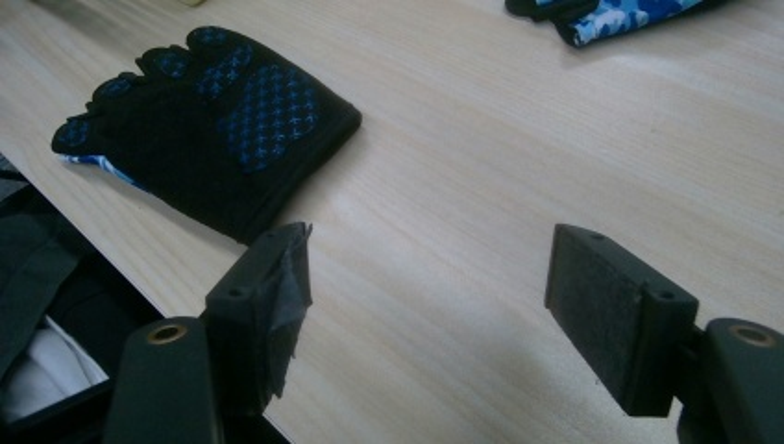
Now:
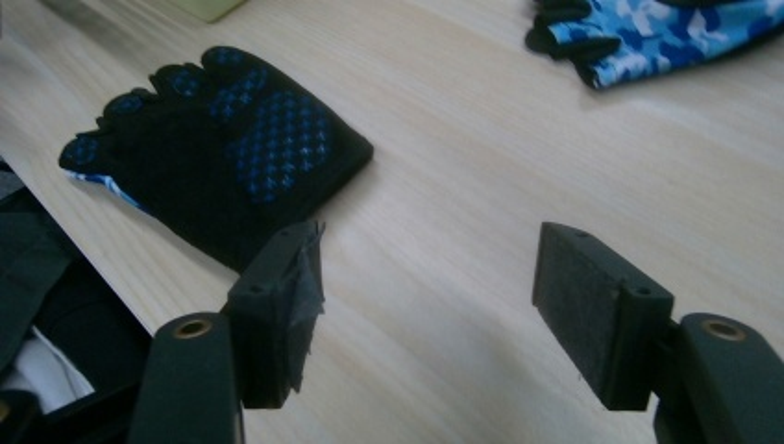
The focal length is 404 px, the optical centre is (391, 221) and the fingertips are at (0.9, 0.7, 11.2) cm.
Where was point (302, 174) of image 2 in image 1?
[292, 142]
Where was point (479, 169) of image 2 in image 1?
[466, 129]
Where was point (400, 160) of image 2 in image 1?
[388, 125]
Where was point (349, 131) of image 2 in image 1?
[337, 99]
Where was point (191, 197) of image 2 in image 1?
[184, 169]
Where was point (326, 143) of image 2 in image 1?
[314, 112]
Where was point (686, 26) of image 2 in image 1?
out of view
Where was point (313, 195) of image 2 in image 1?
[304, 161]
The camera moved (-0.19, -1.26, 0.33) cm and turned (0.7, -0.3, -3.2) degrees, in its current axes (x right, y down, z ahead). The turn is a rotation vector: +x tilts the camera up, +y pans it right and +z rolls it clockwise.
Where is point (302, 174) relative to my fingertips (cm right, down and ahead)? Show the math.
In image 1: (292, 142)
Lens distortion: small
With the camera's turn undone = (292, 142) rotated by (-0.7, 0.3, 3.2) degrees = (299, 142)
Parallax in y = 142 − 174 = -32 px
Pixels from centre = 142 − 221 = -79 px
Depth = (focal length × move down − pixels from centre × move ahead) / parallax = (404 × (-1.26) − (-79) × 0.33) / (-32) = (-509.04 − (-26.07)) / (-32) = -482.97 / (-32) = 15.1 cm
Right of the camera = (x − centre x) × depth / focal length = (302 − 391) × 15.1 / 404 = -3.3 cm
Down from the camera = (y − centre y) × depth / focal length = (174 − 221) × 15.1 / 404 = -1.8 cm
From the fingertips = (right, down, depth) − fingertips = (-3.3, -1.8, 15.1) − (0.9, 0.7, 11.2) = (-4.2, -2.5, 3.9) cm
Between the fingers? no
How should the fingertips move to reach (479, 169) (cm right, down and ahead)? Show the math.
In image 1: (466, 129)
Lens distortion: small
With the camera's turn undone = (466, 129) rotated by (-0.7, 0.3, 3.2) degrees = (473, 138)
Parallax in y = 138 − 169 = -31 px
Pixels from centre = 138 − 221 = -83 px
Depth = (focal length × move down − pixels from centre × move ahead) / parallax = (404 × (-1.26) − (-83) × 0.33) / (-31) = (-509.04 − (-27.39)) / (-31) = -481.65 / (-31) = 15.5 cm
Right of the camera = (x − centre x) × depth / focal length = (479 − 391) × 15.5 / 404 = 3.4 cm
Down from the camera = (y − centre y) × depth / focal length = (169 − 221) × 15.5 / 404 = -2.0 cm
From the fingertips = (right, down, depth) − fingertips = (3.4, -2.0, 15.5) − (0.9, 0.7, 11.2) = (2.5, -2.7, 4.3) cm
Between the fingers? no
